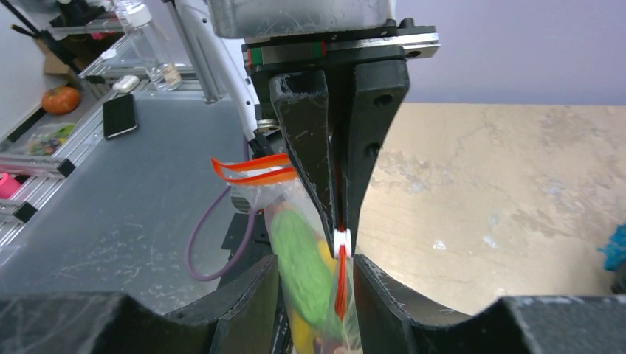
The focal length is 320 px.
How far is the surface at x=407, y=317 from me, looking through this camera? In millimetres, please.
The depth is 69 mm.
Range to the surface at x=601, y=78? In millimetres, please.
589 mm or so.
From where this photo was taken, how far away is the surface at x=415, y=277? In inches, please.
I'd say 16.8 in.
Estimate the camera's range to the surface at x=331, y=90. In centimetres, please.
I'd estimate 13.0 cm.
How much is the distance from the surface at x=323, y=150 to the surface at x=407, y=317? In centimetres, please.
About 9.0 cm apart.
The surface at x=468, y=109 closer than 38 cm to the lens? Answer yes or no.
No
